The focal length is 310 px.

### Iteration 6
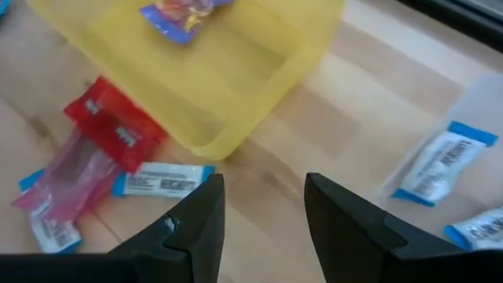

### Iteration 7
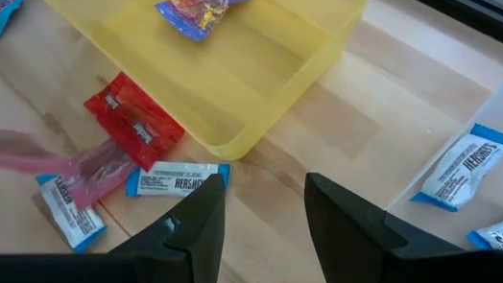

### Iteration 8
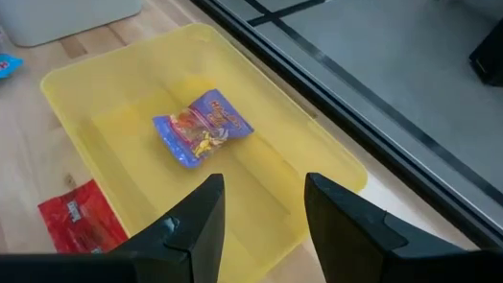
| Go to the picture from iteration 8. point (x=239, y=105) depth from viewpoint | 15 inches. |
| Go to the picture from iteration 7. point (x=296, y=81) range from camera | 9 inches. |
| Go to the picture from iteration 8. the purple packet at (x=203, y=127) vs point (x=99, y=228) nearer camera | Point (x=99, y=228). |
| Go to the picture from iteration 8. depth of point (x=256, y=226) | 12 inches. |
